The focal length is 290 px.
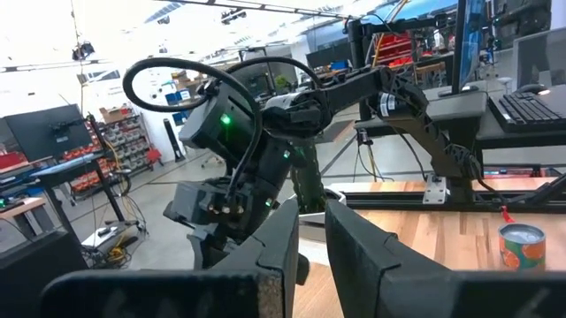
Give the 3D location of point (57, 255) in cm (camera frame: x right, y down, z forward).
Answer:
(-169.3, 69.9, 210.6)

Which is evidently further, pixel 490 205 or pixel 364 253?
pixel 490 205

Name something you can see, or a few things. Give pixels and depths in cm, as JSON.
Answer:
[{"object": "keyboard", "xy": [531, 105], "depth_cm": 100.5}]

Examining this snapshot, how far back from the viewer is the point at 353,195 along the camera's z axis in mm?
885

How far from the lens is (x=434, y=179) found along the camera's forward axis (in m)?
0.811

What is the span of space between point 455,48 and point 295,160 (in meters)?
1.006

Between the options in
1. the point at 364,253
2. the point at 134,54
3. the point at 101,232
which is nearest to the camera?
the point at 364,253

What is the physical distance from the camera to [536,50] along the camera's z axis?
283.1 cm

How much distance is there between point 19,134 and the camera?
2.522 meters

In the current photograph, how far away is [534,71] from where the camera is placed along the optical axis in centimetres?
288.1

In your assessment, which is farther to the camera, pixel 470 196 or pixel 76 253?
pixel 76 253

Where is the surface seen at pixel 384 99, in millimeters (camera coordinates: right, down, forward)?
(176, -112, 511)

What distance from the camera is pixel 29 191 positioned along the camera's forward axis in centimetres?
261.7

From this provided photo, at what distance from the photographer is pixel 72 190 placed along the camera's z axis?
12.703 feet

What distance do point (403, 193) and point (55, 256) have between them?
247.9 centimetres

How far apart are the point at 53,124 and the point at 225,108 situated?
10.860 ft

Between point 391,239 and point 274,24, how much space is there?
222.46 inches

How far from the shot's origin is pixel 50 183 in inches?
103.60
